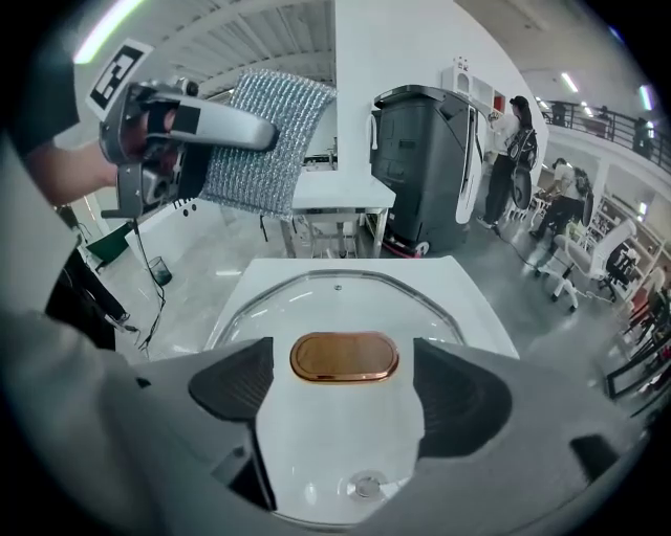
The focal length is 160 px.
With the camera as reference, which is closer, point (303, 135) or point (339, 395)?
point (303, 135)

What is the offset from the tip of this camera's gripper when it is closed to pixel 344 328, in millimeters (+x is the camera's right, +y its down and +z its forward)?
(14, 34, 87)

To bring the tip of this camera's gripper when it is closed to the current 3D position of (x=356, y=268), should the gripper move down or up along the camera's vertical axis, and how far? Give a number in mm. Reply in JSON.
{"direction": "up", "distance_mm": 41}

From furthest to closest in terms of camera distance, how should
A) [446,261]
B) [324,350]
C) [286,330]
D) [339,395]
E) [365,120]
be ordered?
[365,120], [446,261], [286,330], [339,395], [324,350]

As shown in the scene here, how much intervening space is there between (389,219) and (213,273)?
180.8 cm

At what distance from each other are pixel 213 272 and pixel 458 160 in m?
2.31

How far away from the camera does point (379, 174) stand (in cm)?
104.3

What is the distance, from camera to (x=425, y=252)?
3.446 ft

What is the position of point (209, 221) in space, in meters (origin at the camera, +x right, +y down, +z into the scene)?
(-2.286, -0.701, 2.263)

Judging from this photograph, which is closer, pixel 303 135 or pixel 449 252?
pixel 303 135

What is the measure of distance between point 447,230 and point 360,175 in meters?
0.72

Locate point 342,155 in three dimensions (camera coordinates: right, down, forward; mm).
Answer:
(25, -855, 1130)

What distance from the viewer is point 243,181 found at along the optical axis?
115 millimetres

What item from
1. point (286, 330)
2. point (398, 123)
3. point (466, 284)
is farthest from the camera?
point (398, 123)

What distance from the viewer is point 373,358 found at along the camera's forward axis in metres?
0.10

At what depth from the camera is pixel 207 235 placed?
2046 mm

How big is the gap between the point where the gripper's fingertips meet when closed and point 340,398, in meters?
0.09

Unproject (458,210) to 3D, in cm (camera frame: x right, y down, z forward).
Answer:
(82.1, -34.6, 90.2)

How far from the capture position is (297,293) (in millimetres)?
224

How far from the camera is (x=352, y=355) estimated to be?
100 millimetres

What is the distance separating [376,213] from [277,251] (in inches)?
52.54

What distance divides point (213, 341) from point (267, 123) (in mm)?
234

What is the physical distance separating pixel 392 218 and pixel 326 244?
2.320 ft

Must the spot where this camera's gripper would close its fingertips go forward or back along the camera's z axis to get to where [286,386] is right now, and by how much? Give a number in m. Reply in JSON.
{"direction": "forward", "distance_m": 0.033}

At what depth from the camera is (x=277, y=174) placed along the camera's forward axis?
11.6cm

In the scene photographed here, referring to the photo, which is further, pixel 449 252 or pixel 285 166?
pixel 449 252

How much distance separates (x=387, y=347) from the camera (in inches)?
4.14
